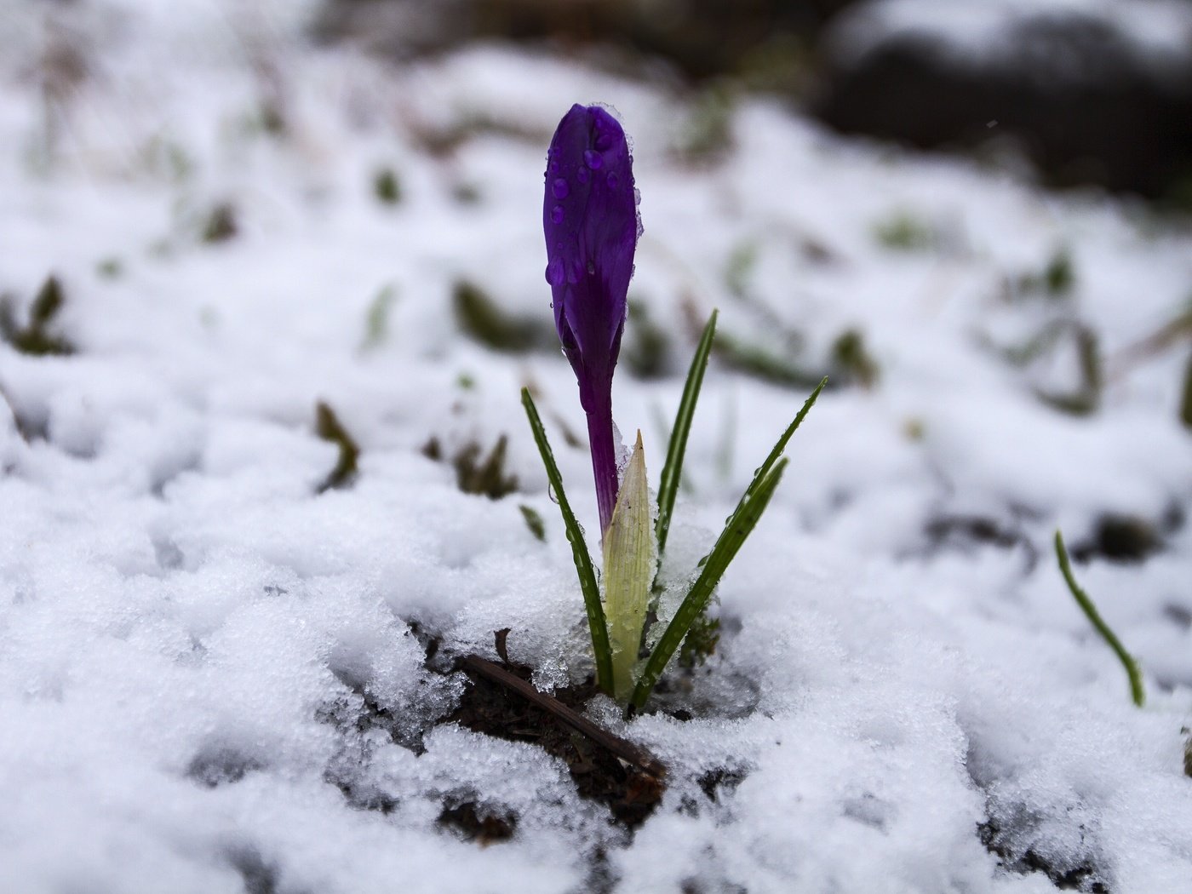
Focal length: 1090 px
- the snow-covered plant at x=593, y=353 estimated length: 3.8 inches
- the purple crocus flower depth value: 6.7 inches
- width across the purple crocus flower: 0.5 inches
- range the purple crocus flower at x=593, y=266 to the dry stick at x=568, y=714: 2.8 inches
